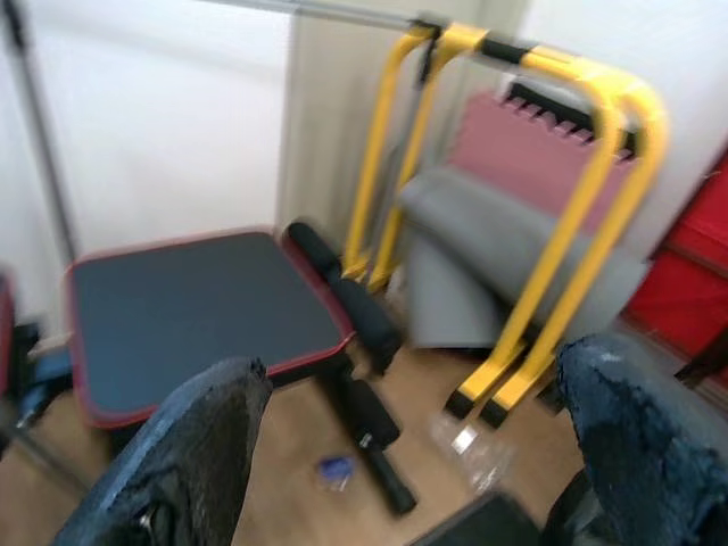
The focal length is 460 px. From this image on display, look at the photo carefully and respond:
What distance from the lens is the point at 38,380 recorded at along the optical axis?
0.507 metres

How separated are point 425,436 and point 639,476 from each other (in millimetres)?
1018

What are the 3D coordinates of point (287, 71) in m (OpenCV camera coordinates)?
(-0.161, -0.402, 0.943)

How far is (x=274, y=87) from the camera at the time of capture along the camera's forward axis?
94.7cm

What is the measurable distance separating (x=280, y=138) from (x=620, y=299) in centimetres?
83.1

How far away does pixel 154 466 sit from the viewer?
6.8 cm

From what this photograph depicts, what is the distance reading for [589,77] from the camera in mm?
800

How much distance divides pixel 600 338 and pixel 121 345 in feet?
1.767

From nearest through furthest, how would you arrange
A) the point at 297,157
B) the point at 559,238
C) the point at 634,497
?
the point at 634,497
the point at 559,238
the point at 297,157

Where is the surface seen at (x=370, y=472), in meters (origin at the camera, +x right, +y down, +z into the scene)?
(0.009, 0.414, 0.931)

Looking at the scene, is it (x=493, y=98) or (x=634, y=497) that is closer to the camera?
(x=634, y=497)

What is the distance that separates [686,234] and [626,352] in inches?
45.72

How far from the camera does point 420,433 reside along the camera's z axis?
40.56 inches

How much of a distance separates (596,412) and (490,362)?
1.136 meters

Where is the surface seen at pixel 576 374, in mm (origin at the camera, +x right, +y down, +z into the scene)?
(40, 21, 88)

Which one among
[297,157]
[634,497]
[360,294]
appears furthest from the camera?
[297,157]

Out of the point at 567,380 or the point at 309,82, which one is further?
the point at 309,82

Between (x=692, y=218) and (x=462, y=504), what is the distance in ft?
2.584

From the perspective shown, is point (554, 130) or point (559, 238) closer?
point (559, 238)

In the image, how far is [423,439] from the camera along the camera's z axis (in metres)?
1.022

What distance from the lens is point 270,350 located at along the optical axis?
538 mm

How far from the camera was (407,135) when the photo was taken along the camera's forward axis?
98.9 cm

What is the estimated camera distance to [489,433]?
3.498 feet
